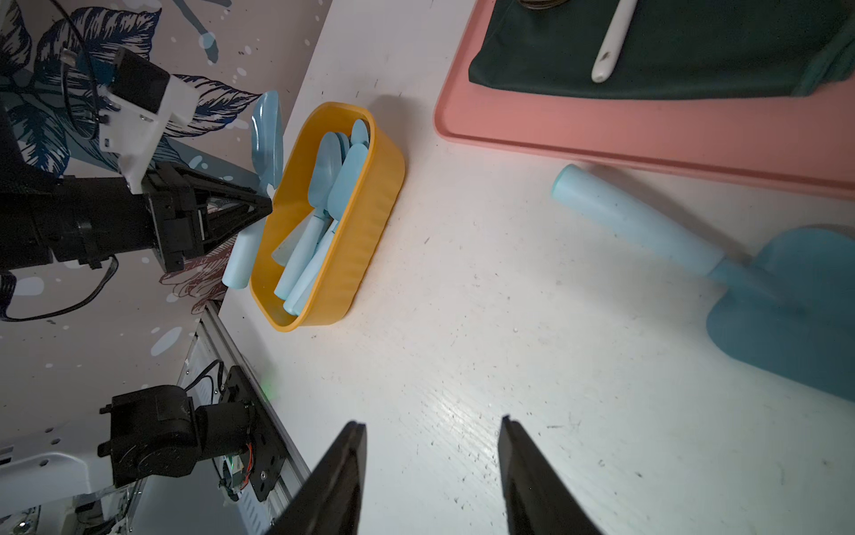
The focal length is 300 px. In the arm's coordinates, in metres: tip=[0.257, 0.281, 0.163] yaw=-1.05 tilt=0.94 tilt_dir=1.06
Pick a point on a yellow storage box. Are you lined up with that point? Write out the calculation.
Yellow storage box: pixel (370, 223)
Where the gripper would land if it went straight down: (553, 396)
Error right in the image ~ -0.165 m
Error up in the image ~ 0.156 m
Image right, in the arm's axes = (cos(yaw), sin(yaw)) = (cos(-1.05), sin(-1.05)) = (0.498, -0.867)
Image up, in the arm's axes = (-sin(yaw), cos(yaw)) = (0.867, 0.498)
Move = error right * image right + error up * image up = -0.165 * (0.498, -0.867) + 0.156 * (0.867, 0.498) = (0.053, 0.221) m
Goal = tip + move = (0.257, 0.281) + (0.053, 0.221) = (0.310, 0.502) m
Distance to move = sqrt(0.053**2 + 0.221**2) = 0.227 m
Lined up (within 0.02 m)? 0.227 >= 0.02, so no
